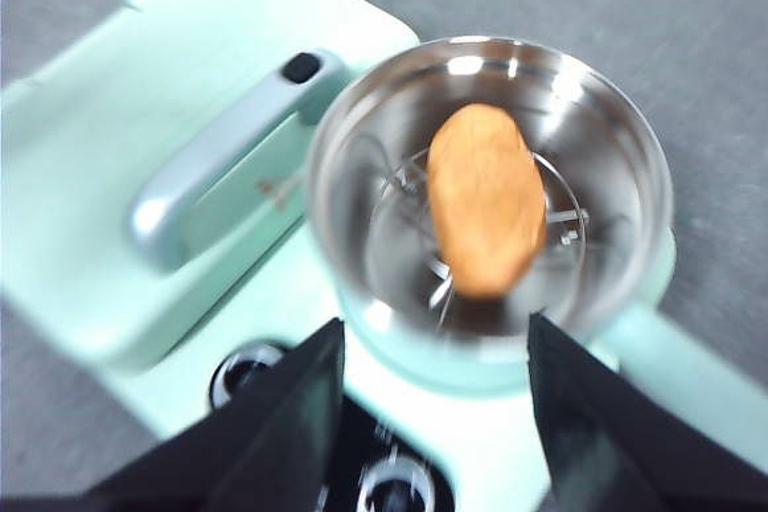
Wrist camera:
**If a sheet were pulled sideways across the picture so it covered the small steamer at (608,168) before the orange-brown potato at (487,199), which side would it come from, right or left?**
Right.

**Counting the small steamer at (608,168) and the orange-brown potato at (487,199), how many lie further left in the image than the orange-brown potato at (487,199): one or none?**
None.

